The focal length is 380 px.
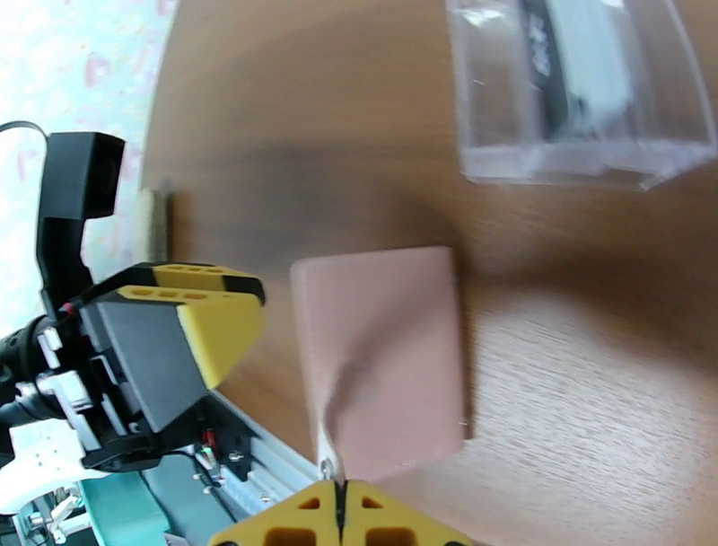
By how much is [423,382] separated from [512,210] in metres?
0.090

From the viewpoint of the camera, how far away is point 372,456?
0.153 m

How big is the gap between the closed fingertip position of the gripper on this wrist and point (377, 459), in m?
0.068

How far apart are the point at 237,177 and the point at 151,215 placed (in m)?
0.152

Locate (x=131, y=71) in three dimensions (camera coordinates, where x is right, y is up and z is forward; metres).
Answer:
(-0.374, 0.385, 0.461)

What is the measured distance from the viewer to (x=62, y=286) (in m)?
0.140

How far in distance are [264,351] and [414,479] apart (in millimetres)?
156

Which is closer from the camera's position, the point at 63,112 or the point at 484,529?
the point at 484,529

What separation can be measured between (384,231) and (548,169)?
0.326 feet

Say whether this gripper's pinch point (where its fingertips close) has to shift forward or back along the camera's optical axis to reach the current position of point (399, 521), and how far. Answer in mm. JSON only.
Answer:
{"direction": "back", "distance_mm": 22}

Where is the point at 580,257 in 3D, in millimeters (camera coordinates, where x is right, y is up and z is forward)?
(102, 18, 145)

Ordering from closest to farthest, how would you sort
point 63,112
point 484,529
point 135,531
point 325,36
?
point 484,529, point 325,36, point 63,112, point 135,531

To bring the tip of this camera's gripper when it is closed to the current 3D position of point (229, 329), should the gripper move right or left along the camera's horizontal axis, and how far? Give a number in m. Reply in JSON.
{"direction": "left", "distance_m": 0.051}

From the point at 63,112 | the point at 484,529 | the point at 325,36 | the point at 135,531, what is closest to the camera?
the point at 484,529

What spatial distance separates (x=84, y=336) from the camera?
5.25 inches

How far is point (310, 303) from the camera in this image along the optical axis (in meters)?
0.142

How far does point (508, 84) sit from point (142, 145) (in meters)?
0.591

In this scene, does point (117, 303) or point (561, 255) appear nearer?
point (117, 303)

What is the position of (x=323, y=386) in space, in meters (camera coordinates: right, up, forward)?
(-0.011, -0.033, 0.141)

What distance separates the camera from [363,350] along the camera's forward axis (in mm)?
146

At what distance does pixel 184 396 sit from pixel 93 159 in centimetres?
11.0

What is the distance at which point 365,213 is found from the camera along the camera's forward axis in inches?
8.70

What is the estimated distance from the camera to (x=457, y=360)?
17.5cm

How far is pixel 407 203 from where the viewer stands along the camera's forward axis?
0.202 meters

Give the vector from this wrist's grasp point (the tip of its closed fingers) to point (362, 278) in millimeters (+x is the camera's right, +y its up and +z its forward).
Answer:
(2, 56, 56)

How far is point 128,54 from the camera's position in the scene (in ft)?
1.452

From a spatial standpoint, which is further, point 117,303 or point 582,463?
point 582,463
